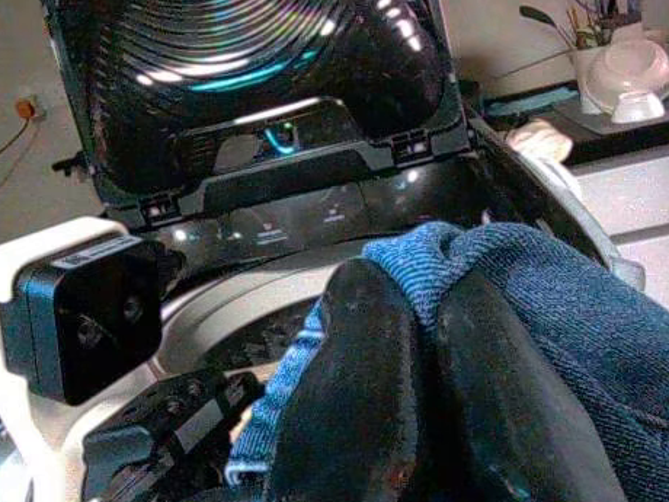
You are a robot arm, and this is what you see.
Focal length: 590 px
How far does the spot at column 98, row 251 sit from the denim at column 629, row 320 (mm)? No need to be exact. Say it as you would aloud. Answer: one hundred thirty-eight millimetres
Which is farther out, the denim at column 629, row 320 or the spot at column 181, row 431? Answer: the spot at column 181, row 431
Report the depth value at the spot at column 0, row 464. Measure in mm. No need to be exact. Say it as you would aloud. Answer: one hundred ninety-eight millimetres
